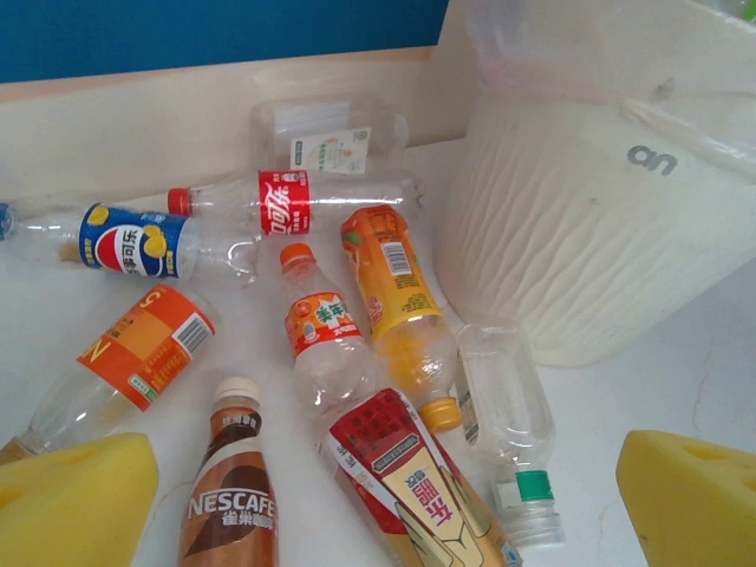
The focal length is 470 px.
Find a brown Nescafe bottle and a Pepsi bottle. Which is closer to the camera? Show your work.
Brown Nescafe bottle: pixel (229, 530), depth ≈ 25.8 cm
Pepsi bottle: pixel (139, 242), depth ≈ 37.0 cm
Compare the depths: 25.8 < 37.0
Answer: brown Nescafe bottle
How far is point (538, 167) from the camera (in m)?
0.29
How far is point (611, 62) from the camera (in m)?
0.22
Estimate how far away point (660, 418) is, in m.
0.41
